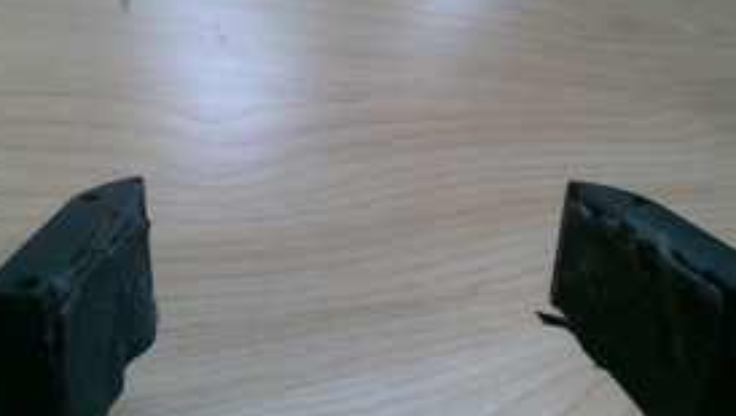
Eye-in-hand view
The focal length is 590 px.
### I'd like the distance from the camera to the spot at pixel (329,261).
15.6 cm

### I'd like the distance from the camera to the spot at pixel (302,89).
20.9 cm

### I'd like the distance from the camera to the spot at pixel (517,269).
18.1 cm

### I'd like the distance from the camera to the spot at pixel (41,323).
5.7 cm

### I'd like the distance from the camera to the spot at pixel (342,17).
26.1 cm

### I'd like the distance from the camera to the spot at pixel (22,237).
12.7 cm

